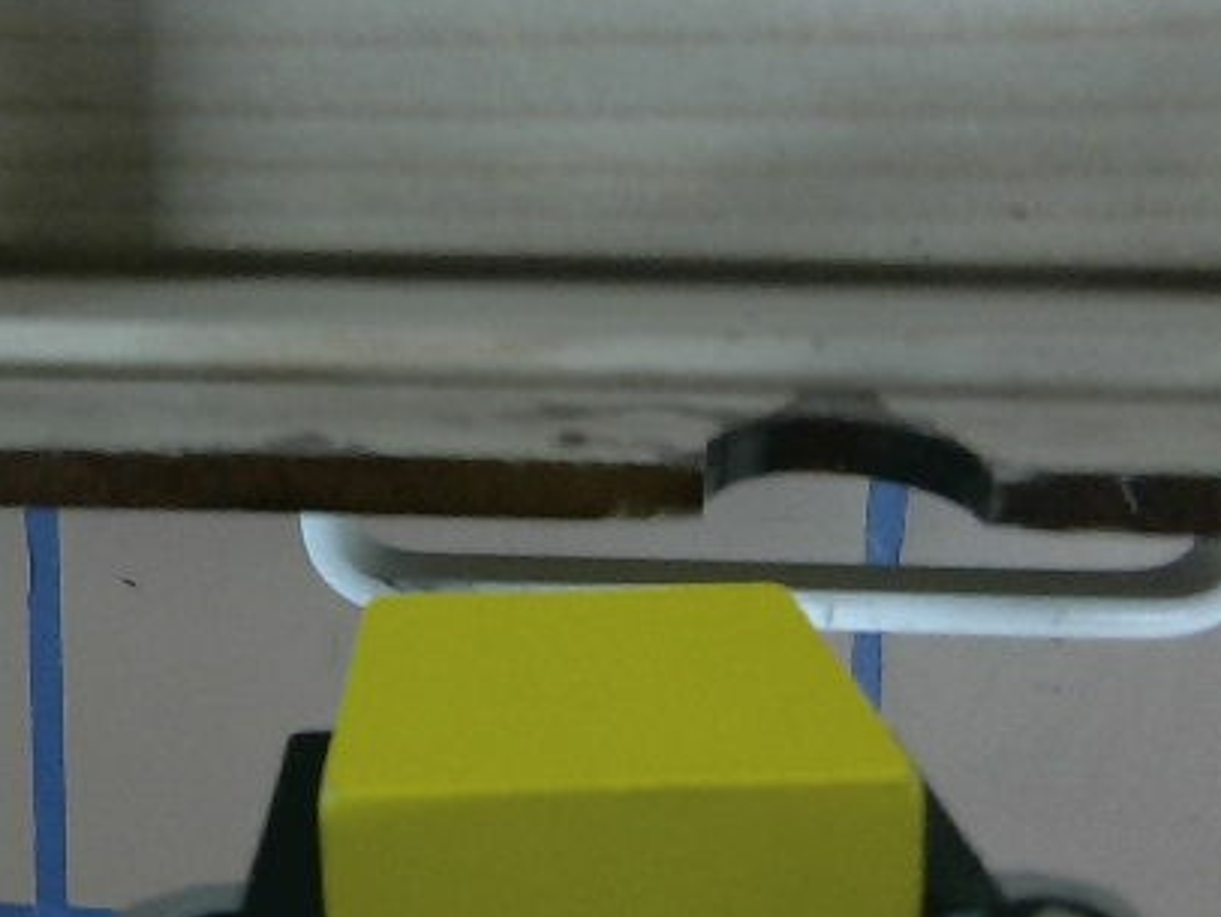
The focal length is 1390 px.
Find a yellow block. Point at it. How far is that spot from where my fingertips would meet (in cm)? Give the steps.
Where the fingertips would meet: at (588, 802), depth ≈ 16.0 cm
Yellow block: at (630, 807), depth ≈ 11.4 cm
Ahead = object depth − fingertip depth = 11.4 − 16.0 = -4.6 cm
Right of the fingertips ≈ 0.0 cm
Down from the fingertips ≈ -1.6 cm
Straight-line distance = √(ahead² + right² + down²) = √((-4.6)² + 0.0² + (-1.6)²) = 4.9 cm
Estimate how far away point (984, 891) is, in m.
0.118
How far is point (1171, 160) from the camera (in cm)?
26.8
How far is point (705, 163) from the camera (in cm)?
27.1
